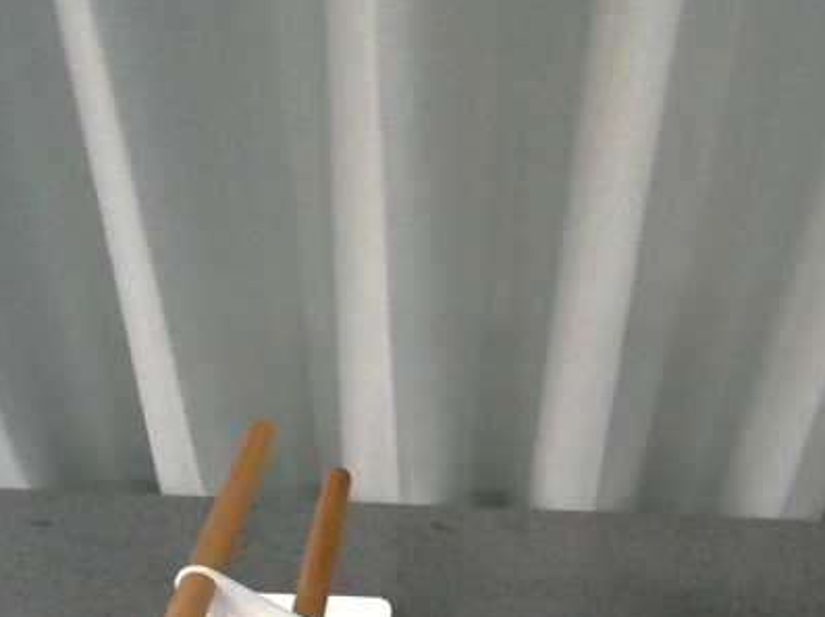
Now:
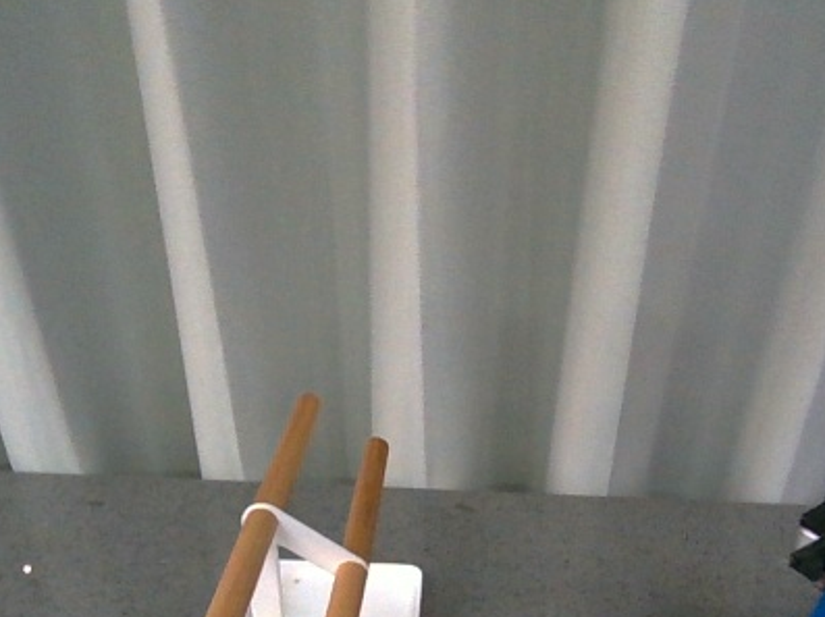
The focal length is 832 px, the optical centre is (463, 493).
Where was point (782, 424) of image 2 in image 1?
[782, 437]
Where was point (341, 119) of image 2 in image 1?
[299, 105]
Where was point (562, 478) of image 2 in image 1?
[546, 492]
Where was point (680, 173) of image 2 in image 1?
[676, 168]
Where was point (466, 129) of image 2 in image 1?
[437, 119]
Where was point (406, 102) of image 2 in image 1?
[368, 90]
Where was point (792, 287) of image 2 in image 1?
[797, 291]
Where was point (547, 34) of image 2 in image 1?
[528, 10]
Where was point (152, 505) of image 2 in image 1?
[103, 526]
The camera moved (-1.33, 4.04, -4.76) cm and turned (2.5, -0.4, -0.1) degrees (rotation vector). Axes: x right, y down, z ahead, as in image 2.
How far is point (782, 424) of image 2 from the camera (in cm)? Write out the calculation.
In image 1: (782, 437)
Lens distortion: small
Without the rotation = (782, 437) rotated by (-2.5, 0.4, 0.1) degrees = (788, 474)
Disparity in y = 474 - 424 = 50 px
Pixels from centre = 474 - 493 = -19 px
Depth = (focal length × move down - pixels from centre × move ahead) / disparity = (832 × 4.04 - (-19) × (-4.76)) / 50 = (3361.28 - 90.44) / 50 = 3270.84 / 50 = 65.4 cm
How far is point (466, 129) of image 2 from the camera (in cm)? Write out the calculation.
In image 1: (437, 119)
Lens distortion: small
Without the rotation = (437, 119) rotated by (-2.5, 0.4, 0.1) degrees = (444, 162)
Disparity in y = 162 - 129 = 33 px
Pixels from centre = 162 - 493 = -331 px
Depth = (focal length × move down - pixels from centre × move ahead) / disparity = (832 × 4.04 - (-331) × (-4.76)) / 33 = (3361.28 - 1575.56) / 33 = 1785.72 / 33 = 54.1 cm
